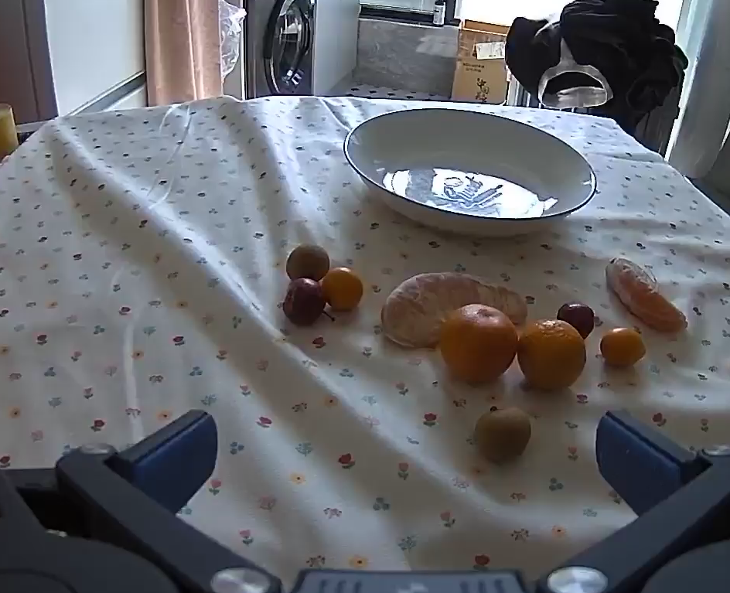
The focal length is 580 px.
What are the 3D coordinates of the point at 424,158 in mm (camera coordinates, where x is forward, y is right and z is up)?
(506, 53, 124)

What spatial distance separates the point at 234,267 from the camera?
38.2 centimetres

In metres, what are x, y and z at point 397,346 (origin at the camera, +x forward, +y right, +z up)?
(0.329, 0.018, -0.029)

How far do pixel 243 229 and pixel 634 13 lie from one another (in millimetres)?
1226

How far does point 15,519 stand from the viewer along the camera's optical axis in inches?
2.60

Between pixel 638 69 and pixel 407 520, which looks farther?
pixel 638 69

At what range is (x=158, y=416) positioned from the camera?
280mm

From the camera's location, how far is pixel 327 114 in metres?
0.610

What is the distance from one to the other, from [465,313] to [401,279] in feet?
0.277

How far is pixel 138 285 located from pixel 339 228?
0.505ft

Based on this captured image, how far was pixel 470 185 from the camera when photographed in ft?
1.588

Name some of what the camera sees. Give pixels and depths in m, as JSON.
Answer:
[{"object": "white bowl", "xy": [469, 169], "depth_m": 0.504}]

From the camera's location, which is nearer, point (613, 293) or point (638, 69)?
point (613, 293)

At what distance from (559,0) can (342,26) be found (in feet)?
3.751

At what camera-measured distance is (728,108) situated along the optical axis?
1186 mm

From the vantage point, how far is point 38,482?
84 millimetres

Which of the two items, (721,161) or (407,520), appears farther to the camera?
(721,161)

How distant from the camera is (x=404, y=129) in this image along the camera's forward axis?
51.1cm
